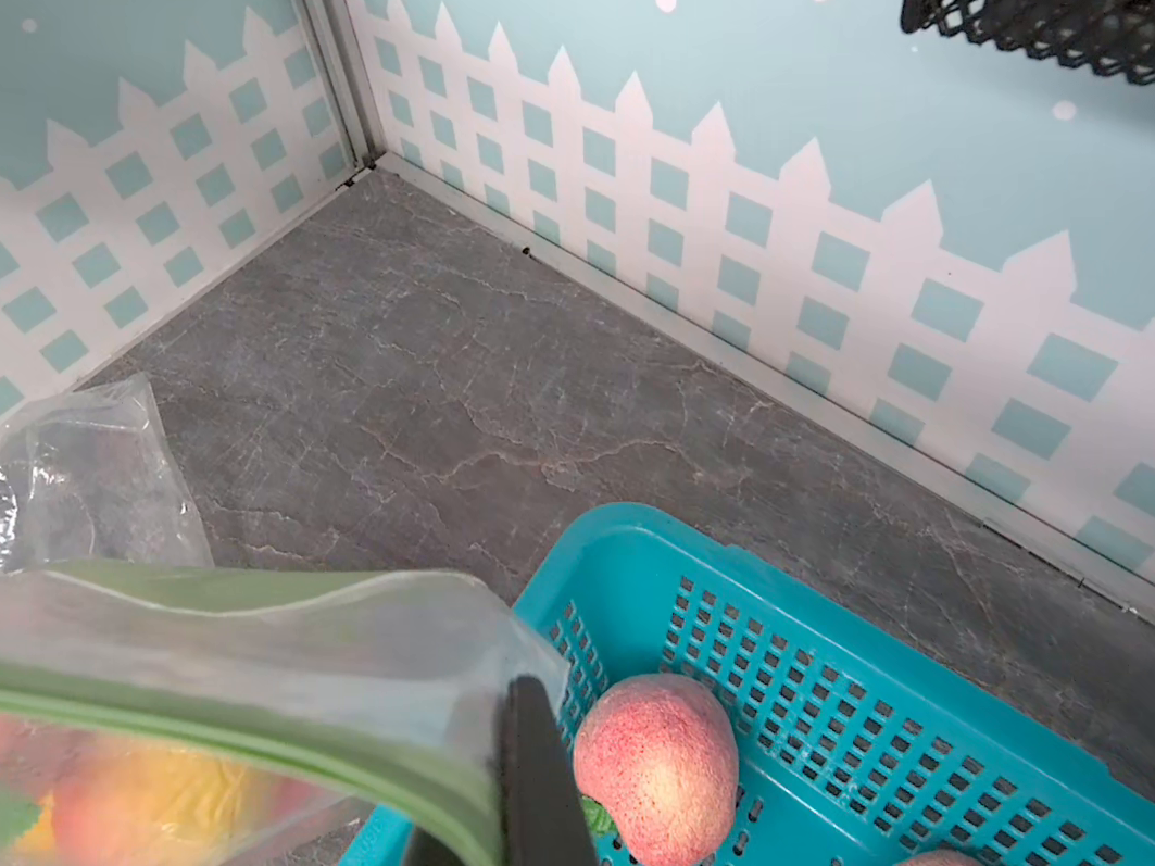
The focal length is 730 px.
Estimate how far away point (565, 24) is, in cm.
48.0
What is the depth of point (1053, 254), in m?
0.349
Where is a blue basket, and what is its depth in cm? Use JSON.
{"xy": [887, 760], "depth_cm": 30.1}
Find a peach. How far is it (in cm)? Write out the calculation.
Position in the image: (655, 751)
Edges: (608, 813), (726, 719)
Apparent size = √((726 - 608)² + (813 - 719)²) = 151 px
Physical size ≈ 6.3 cm
Depth = focal length × physical size / apparent size = 730 × 6.3 / 151 = 30.5 cm
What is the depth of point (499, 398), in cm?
51.6
